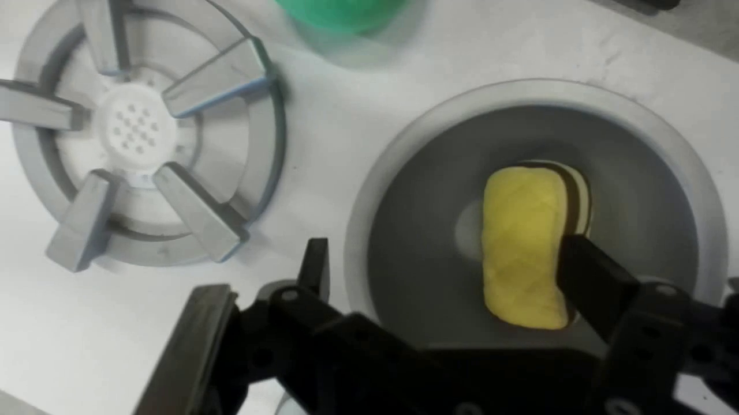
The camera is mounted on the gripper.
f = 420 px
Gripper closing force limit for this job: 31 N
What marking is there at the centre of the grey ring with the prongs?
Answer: Its pale round centre has a cluster of small dots or holes.
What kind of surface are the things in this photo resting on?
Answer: A plain white surface
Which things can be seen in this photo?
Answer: There is a grey toy-like stove burner, a round grey bowl, a soft yellow item with a dark stripe, part of a green object, and black gripper fingers.
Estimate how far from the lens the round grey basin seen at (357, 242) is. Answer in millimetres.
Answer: 202 mm.
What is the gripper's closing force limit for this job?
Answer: The closing force limit is 31 N.
